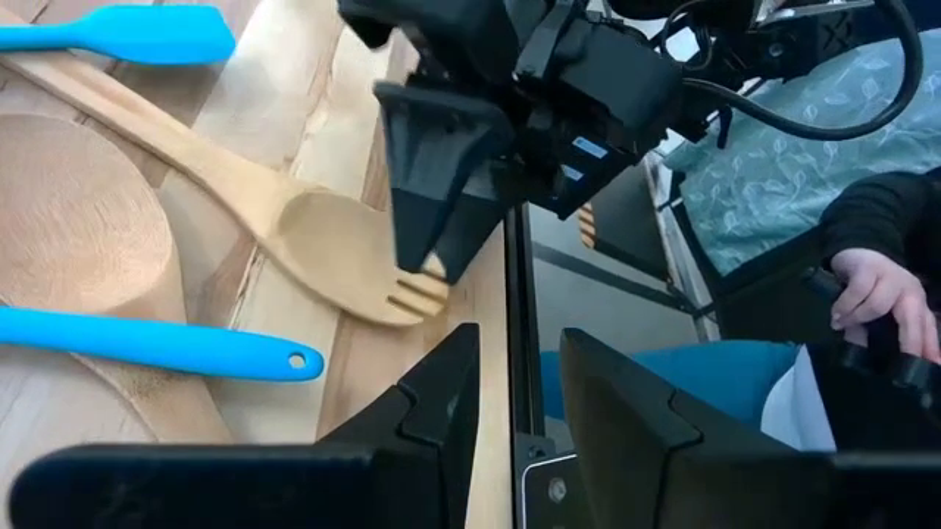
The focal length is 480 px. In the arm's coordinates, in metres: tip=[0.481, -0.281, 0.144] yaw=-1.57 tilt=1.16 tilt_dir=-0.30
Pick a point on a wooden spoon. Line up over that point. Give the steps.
Wooden spoon: at (74, 221)
Where the gripper would land: (331, 486)
Gap right in the image ≈ -0.121 m
Gap up in the image ≈ 0.075 m
Image right, in the arm's axes = (cos(yaw), sin(yaw)) = (cos(-1.57), sin(-1.57)) = (0.001, -1.000)
Image up, in the arm's axes = (-sin(yaw), cos(yaw)) = (1.000, 0.001)
Move = gap right · image right + gap up · image up = -0.121 · (0.001, -1.000) + 0.075 · (1.000, 0.001) = (0.075, 0.121) m
New position = tip + move = (0.481, -0.281) + (0.075, 0.121) = (0.556, -0.160) m
Length of the move = √(0.075² + 0.121²) = 0.142 m
Lined up already (within 0.02 m)? 0.142 ≥ 0.02, so no
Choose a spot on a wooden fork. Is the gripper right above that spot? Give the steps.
Wooden fork: at (302, 234)
Where the gripper would land: (331, 486)
Gap right in the image ≈ -0.041 m
Gap up in the image ≈ 0.109 m
Image right, in the arm's axes = (cos(yaw), sin(yaw)) = (cos(-1.57), sin(-1.57)) = (0.001, -1.000)
Image up, in the arm's axes = (-sin(yaw), cos(yaw)) = (1.000, 0.001)
Move = gap right · image right + gap up · image up = -0.041 · (0.001, -1.000) + 0.109 · (1.000, 0.001) = (0.109, 0.041) m
New position = tip + move = (0.481, -0.281) + (0.109, 0.041) = (0.590, -0.240) m
Length of the move = √(0.109² + 0.041²) = 0.116 m
Lined up (within 0.02 m)? 0.116 ≥ 0.02, so no
